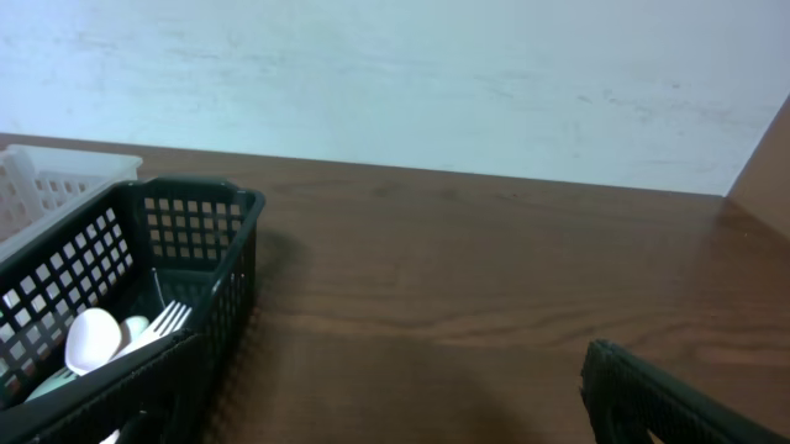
Tell me whether the jaws would still fall short of the basket @ (152, 247) once pushed 400 millimeters along their axis. Write 1 for yes and 0 for no.
Answer:
0
Can you tell how far the white spoon @ (94, 332) is from the camera?
Answer:
272 millimeters
does the gripper need to shift left to line up with the basket @ (152, 247)
Write 1 for yes and 0 for no.
Answer:
1
From the jaws, how far left or right is the white spoon @ (94, 332)?
Answer:
205 millimeters left
